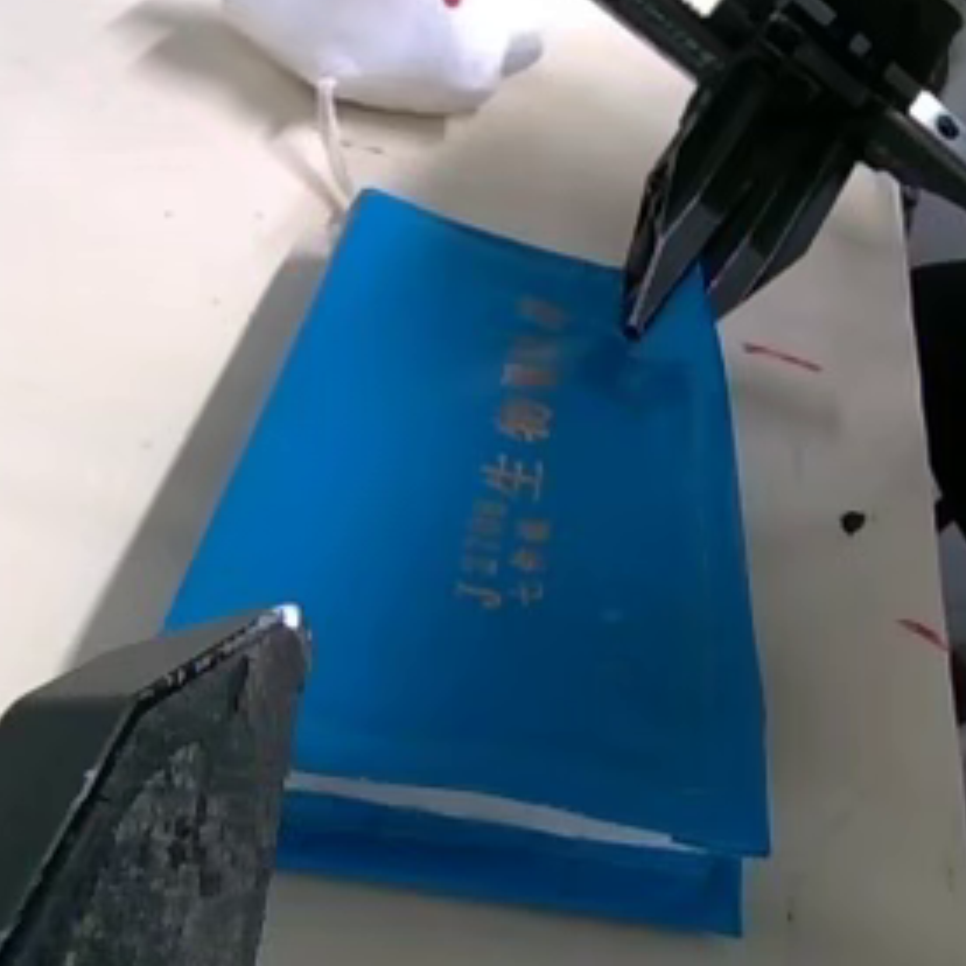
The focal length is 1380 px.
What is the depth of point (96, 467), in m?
0.231
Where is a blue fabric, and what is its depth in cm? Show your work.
Location: (481, 484)
Endpoints: (218, 511), (747, 594)
Size in pixels = √((747 - 218)² + (594 - 511)²) = 535 px
True size ≈ 8.7 cm
Distance = focal length · true size / size in pixels = 1380 · 8.7 / 535 = 22.4 cm
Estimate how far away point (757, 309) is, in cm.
35.3
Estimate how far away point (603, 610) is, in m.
0.220
